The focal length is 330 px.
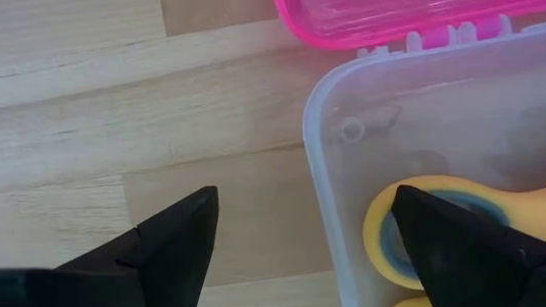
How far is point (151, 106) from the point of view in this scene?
117mm

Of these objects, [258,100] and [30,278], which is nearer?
[30,278]

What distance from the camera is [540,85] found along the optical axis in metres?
0.107

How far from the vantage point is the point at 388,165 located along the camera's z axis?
11.1cm

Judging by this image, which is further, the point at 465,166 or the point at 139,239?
the point at 465,166

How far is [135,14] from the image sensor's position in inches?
4.49

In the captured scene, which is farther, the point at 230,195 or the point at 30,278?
the point at 230,195

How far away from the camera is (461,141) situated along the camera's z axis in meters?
0.109

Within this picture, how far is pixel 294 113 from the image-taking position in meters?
0.115

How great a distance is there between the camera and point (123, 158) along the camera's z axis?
119mm

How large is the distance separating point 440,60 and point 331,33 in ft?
0.122

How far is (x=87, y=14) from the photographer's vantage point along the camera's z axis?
0.114 meters

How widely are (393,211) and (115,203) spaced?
0.097m

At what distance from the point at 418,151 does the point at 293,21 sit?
2.37 inches

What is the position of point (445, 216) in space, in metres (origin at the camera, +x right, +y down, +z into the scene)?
(0.042, 0.015, 0.079)

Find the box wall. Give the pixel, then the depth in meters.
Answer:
(326, 204), 0.116 meters

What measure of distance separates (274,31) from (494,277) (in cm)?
9.3

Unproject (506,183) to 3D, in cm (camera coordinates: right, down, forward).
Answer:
(8.0, 1.0, 11.2)
